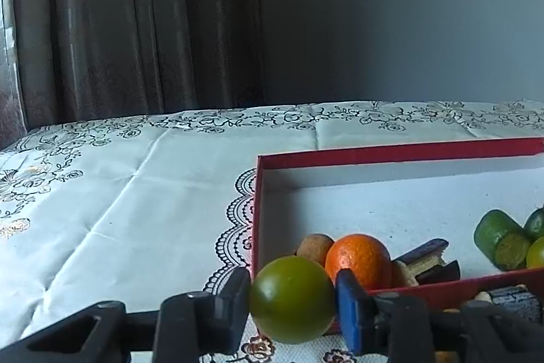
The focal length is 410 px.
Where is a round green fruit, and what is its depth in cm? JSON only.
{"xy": [293, 291], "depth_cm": 12.8}
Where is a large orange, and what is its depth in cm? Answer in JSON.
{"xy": [362, 255], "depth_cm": 21.5}
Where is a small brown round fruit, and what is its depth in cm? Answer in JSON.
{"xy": [317, 242], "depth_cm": 25.8}
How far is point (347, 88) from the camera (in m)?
1.247
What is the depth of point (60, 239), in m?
0.306
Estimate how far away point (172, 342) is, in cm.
7.8
